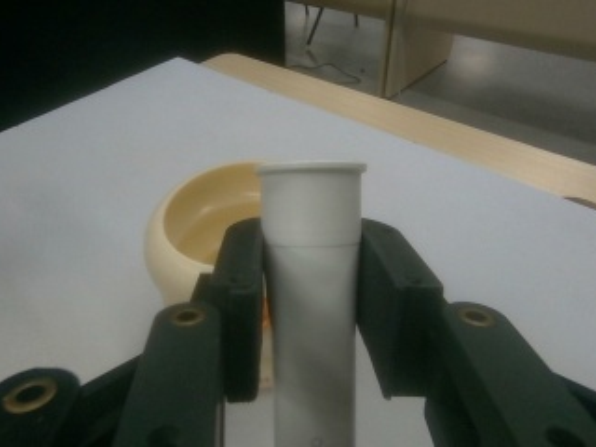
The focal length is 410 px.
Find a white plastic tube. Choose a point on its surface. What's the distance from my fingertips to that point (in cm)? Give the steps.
Where the fingertips would meet: pixel (305, 246), depth: about 11.2 cm
White plastic tube: pixel (310, 190), depth: about 8.2 cm
Forward = object depth - fingertip depth = 8.2 - 11.2 = -3.0 cm
Right of the fingertips: about -0.1 cm
Down from the fingertips: about -1.3 cm
Total distance = sqrt(forward^2 + right^2 + down^2) = sqrt((-3.0)^2 + (-0.1)^2 + (-1.3)^2) = 3.3 cm
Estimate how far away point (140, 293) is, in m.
0.295
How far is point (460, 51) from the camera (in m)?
2.313
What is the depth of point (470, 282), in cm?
28.5
